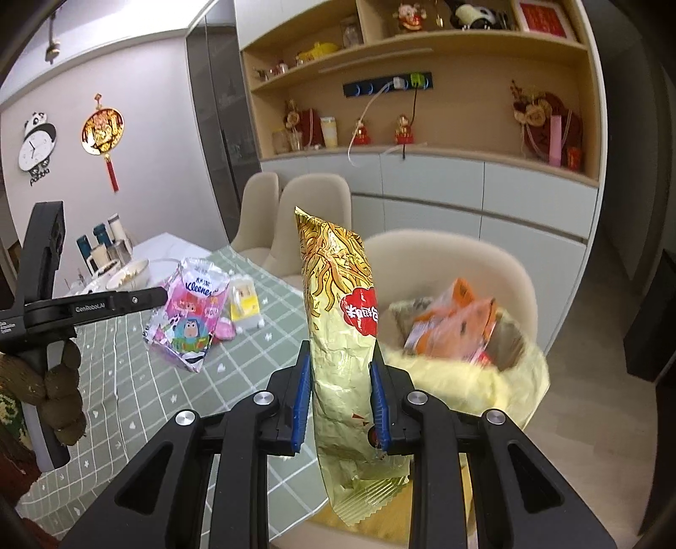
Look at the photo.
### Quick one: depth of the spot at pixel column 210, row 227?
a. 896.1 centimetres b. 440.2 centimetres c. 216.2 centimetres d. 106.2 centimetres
c

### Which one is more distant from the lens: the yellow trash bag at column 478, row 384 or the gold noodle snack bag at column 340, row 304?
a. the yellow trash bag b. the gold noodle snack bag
a

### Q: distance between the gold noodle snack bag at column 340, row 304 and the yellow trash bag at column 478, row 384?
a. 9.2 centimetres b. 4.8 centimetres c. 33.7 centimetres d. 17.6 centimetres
d

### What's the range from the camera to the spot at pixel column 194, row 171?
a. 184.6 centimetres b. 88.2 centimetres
a

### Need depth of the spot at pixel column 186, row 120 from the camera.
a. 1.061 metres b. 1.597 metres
b

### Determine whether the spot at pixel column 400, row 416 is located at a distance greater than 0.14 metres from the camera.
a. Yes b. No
b

